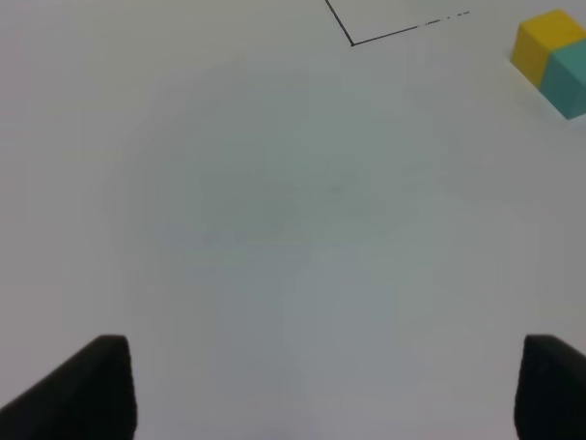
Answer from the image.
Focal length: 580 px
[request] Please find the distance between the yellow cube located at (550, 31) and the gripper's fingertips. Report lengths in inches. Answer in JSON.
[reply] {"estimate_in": 16.2}
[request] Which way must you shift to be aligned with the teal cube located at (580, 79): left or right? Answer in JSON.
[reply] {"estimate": "right"}
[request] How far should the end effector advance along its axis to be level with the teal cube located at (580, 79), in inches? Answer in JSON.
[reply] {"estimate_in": 12.7}
